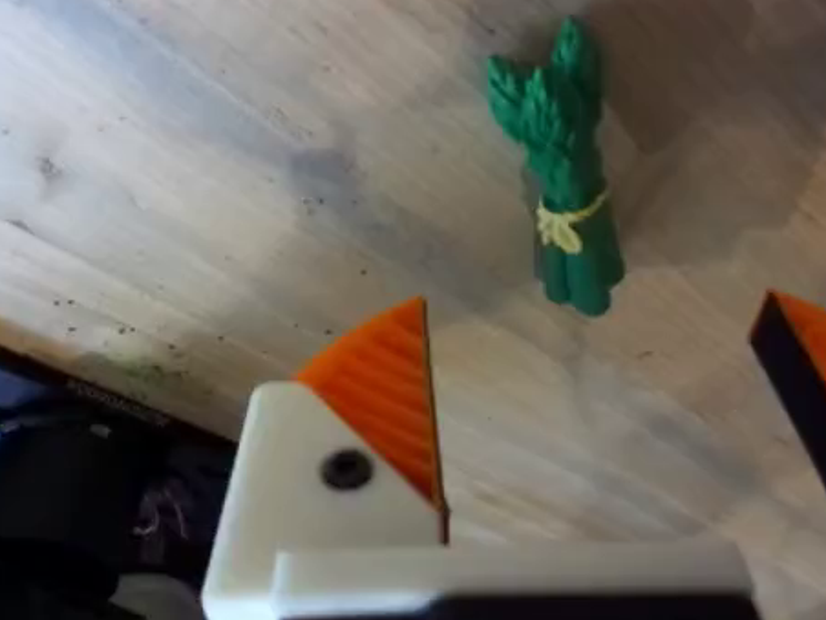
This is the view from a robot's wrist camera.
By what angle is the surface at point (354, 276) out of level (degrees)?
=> 0 degrees.
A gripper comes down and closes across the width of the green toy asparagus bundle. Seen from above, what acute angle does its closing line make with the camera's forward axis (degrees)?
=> 70 degrees.
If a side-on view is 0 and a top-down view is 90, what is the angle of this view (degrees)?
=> 54 degrees.
